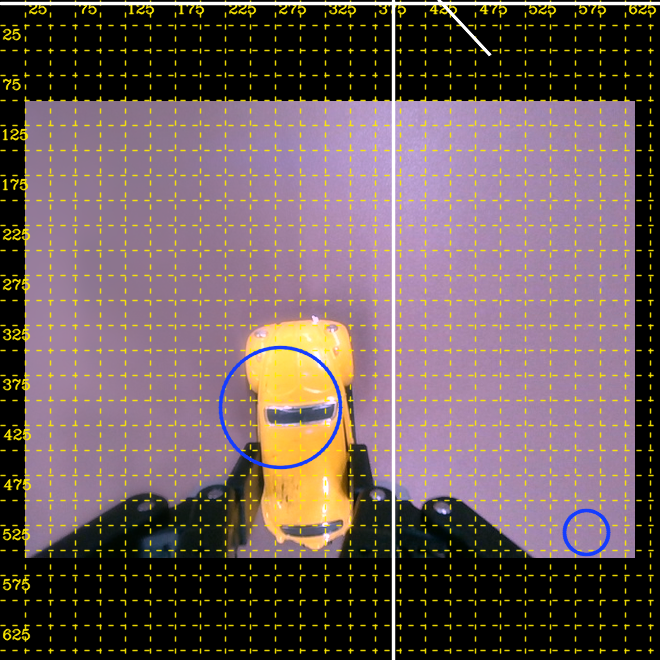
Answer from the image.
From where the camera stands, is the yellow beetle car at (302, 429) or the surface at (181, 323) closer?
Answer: yellow beetle car at (302, 429)
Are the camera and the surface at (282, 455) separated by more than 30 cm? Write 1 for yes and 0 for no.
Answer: 0
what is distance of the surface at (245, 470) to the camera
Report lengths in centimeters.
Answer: 13.5
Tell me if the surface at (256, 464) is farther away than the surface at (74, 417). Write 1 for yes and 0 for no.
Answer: 0
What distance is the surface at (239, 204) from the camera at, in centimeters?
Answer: 18.0
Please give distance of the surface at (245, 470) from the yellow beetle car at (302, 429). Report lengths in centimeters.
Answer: 2.6
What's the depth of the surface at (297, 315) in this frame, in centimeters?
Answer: 18.2
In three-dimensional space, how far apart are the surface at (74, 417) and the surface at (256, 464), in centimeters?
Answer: 10.5
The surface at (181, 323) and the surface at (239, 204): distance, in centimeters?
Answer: 6.5
